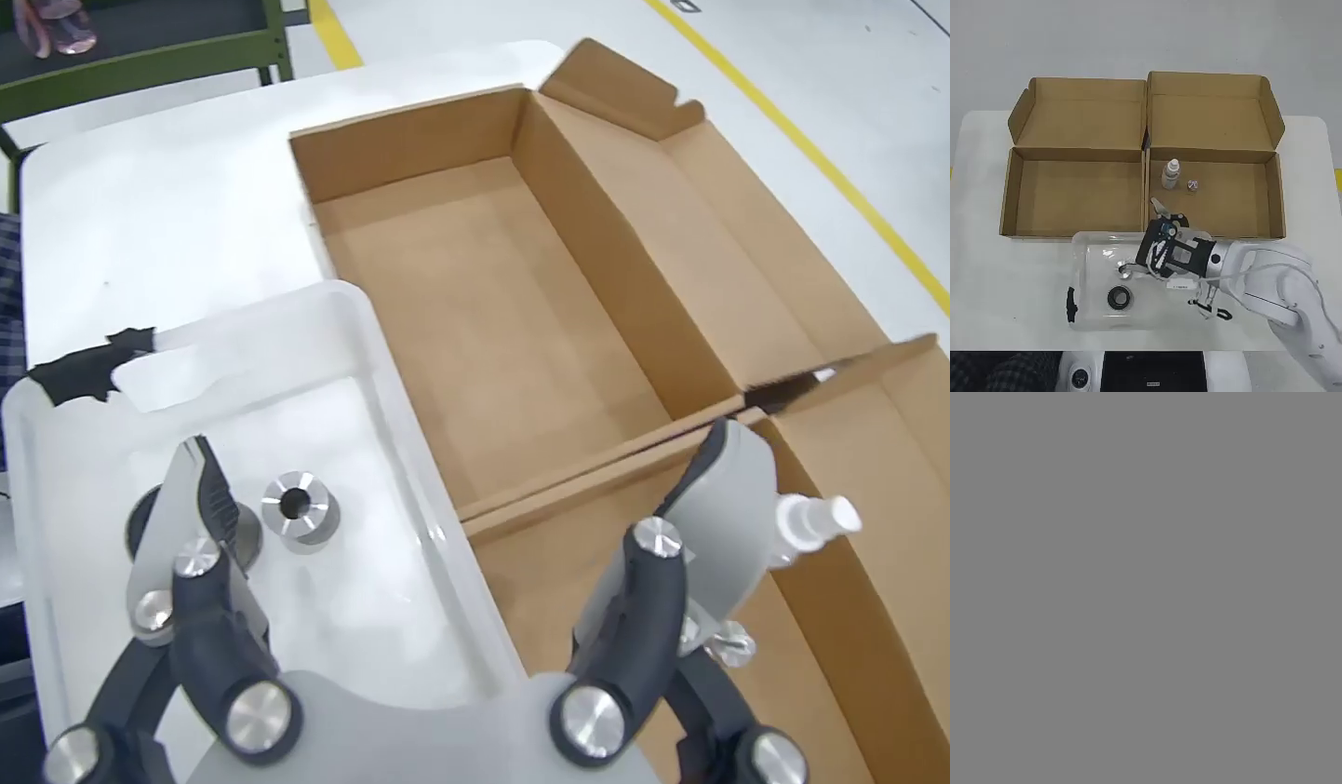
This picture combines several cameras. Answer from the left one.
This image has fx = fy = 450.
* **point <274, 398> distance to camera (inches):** 13
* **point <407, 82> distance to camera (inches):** 19
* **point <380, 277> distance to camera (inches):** 15
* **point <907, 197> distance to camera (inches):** 64
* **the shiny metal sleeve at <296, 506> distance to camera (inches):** 10
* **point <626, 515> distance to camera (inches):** 12
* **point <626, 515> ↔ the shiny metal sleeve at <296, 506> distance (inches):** 9
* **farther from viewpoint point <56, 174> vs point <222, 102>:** point <222, 102>
